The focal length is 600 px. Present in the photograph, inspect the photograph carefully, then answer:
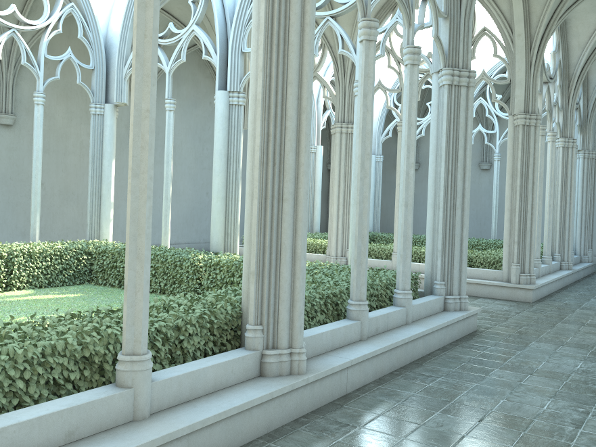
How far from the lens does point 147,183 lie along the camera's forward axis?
4163mm

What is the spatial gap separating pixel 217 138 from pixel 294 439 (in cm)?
776

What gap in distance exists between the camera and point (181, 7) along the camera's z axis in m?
16.9

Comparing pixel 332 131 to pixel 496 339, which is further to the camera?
pixel 332 131

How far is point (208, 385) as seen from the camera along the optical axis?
4.80m

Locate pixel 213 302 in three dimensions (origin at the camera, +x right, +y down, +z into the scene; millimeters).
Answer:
(-798, 746, 5685)

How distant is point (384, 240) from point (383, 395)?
689 inches

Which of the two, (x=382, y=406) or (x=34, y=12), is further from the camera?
(x=34, y=12)

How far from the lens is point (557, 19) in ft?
42.0

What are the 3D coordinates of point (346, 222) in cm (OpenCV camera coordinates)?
(127, -2, 1564)

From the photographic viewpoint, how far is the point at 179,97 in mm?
21753

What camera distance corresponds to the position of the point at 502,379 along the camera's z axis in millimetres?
6802

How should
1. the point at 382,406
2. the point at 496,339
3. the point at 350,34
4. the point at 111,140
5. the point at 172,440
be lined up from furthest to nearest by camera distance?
the point at 350,34 > the point at 111,140 > the point at 496,339 > the point at 382,406 > the point at 172,440

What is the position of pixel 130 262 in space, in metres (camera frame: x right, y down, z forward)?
(-1.16, 0.27, 4.17)

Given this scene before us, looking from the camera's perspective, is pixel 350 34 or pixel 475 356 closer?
pixel 475 356

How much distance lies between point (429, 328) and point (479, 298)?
5.79 metres

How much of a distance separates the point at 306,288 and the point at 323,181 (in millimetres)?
23491

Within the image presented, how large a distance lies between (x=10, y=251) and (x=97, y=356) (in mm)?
8061

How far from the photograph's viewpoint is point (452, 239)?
9240 mm

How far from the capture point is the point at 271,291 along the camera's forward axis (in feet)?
17.7

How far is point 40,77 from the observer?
12.6m

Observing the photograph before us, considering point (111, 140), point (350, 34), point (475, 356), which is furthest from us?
point (350, 34)

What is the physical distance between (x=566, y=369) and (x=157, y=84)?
56.2ft
